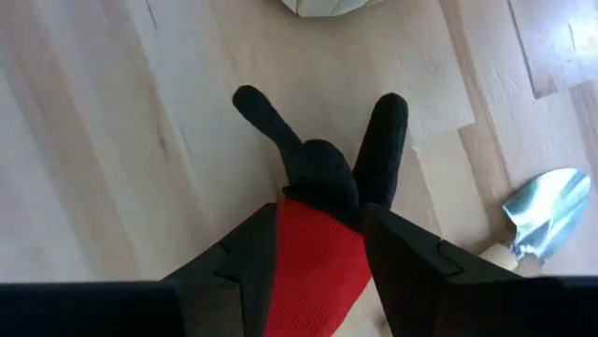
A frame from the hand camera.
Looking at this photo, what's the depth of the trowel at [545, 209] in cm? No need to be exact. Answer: 20 centimetres.
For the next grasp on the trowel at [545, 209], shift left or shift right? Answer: Right.
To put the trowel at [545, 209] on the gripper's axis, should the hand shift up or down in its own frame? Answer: Down.
